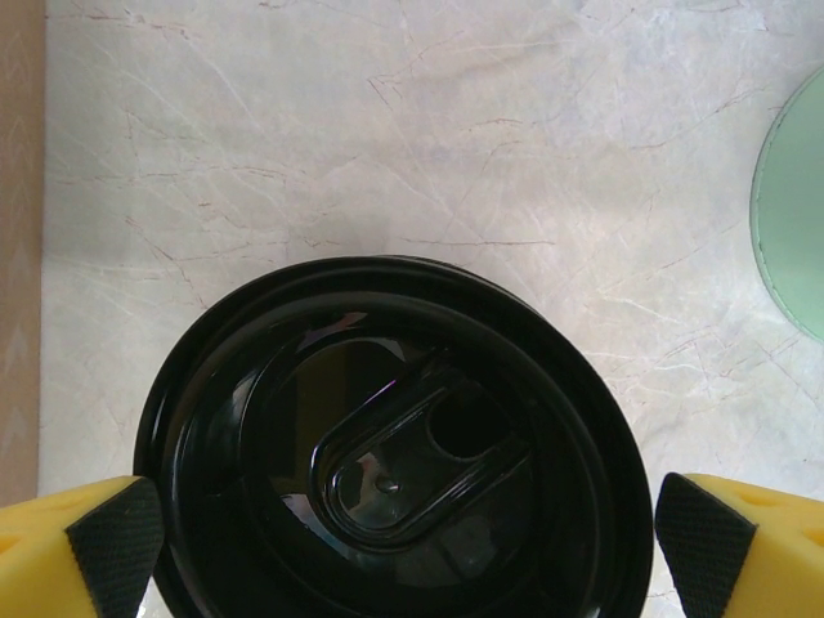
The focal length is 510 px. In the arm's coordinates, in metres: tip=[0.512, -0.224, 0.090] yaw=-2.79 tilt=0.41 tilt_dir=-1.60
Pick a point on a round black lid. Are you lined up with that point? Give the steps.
Round black lid: at (386, 451)
Going straight down, the gripper lands at: (398, 474)
Offset right in the image ≈ -0.002 m
Offset up in the image ≈ 0.005 m
Image right, in the arm's axes = (cos(yaw), sin(yaw)) = (cos(-2.79), sin(-2.79)) = (-0.939, -0.344)
Image up, in the arm's axes = (-sin(yaw), cos(yaw)) = (0.344, -0.939)
Move = offset right · image right + offset up · image up = -0.002 · (-0.939, -0.344) + 0.005 · (0.344, -0.939) = (0.004, -0.004) m
New position = tip + move = (0.512, -0.224) + (0.004, -0.004) = (0.516, -0.228) m
Length of the move = √(0.004² + (-0.004)²) = 0.006 m
Lined up (within 0.02 m)? 0.006 < 0.02, so yes
